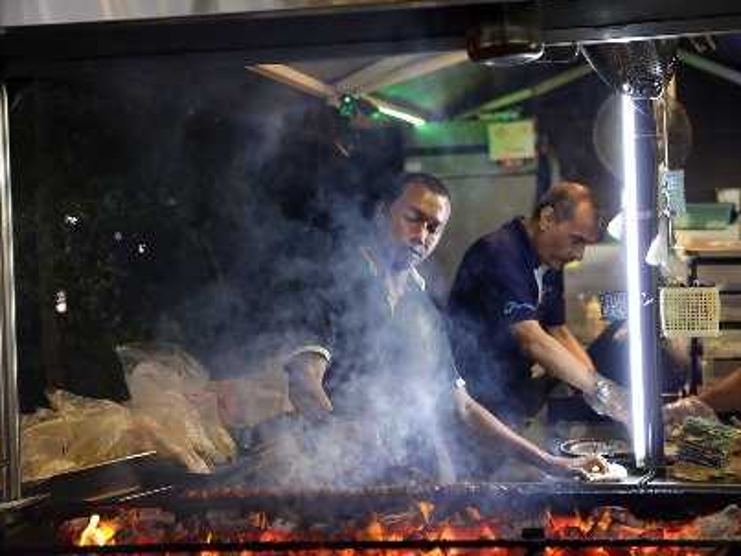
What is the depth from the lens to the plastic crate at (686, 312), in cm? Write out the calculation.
Opposite edges: (660, 312), (721, 312)
Real size across the view ≈ 21.8 cm
Size in the image = 721 - 660 = 61 px
Focal length ≈ 860 px
Depth = focal length × real size / size in the image = 860 × 21.8 / 61 = 307.3 cm
